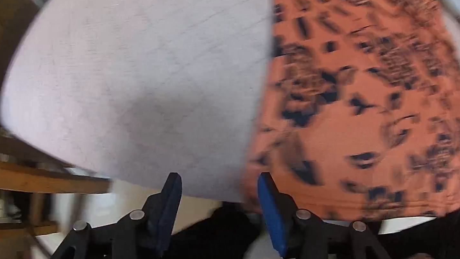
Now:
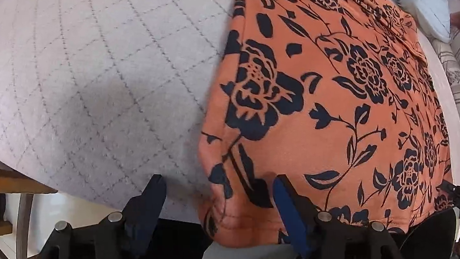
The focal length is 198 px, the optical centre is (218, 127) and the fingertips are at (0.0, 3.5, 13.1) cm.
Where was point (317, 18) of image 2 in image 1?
[348, 15]
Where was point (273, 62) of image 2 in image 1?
[313, 60]
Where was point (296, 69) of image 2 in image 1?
[334, 64]
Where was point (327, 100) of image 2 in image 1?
[363, 89]
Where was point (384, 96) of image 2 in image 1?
[415, 82]
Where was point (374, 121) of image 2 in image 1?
[406, 106]
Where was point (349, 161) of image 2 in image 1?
[386, 144]
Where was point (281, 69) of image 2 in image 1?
[321, 65]
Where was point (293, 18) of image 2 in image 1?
[327, 18]
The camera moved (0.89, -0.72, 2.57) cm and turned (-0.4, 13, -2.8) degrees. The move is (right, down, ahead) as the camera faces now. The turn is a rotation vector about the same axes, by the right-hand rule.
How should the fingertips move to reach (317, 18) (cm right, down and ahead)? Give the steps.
Match in image 1: (348, 15)
Lens distortion: too large to triangulate
Depth by eye ≈ 17.3 cm
Right of the camera ≈ 10.9 cm
Down from the camera ≈ -11.9 cm
Offset = (right, down, depth) − fingertips = (10.9, -11.9, 17.3) − (0.0, 3.5, 13.1) = (10.9, -15.4, 4.2) cm
Between the fingers? no
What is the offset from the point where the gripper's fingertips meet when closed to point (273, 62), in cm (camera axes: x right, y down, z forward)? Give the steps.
Match in image 1: (313, 60)
Lens distortion: too large to triangulate
Depth by eye ≈ 13.8 cm
Right of the camera ≈ 4.1 cm
Down from the camera ≈ -4.8 cm
Offset = (right, down, depth) − fingertips = (4.1, -4.8, 13.8) − (0.0, 3.5, 13.1) = (4.1, -8.3, 0.7) cm
Between the fingers? no
